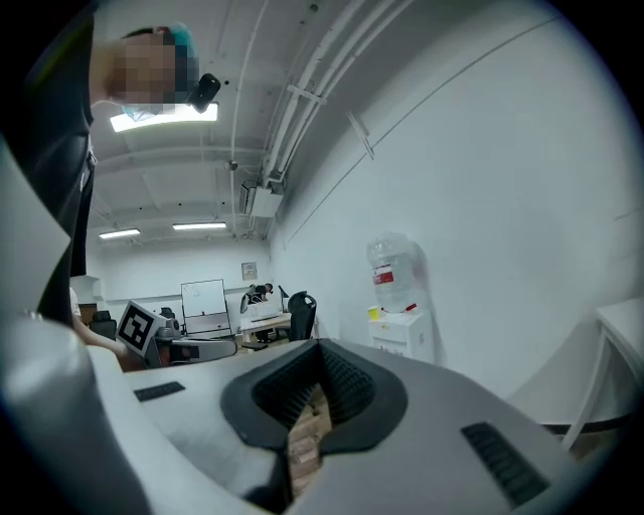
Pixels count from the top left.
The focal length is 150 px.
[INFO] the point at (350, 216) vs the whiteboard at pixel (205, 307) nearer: The point at (350, 216).
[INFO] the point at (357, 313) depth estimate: 1.42 meters.
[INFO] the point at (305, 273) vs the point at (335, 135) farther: The point at (305, 273).
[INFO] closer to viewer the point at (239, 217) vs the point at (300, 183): The point at (300, 183).
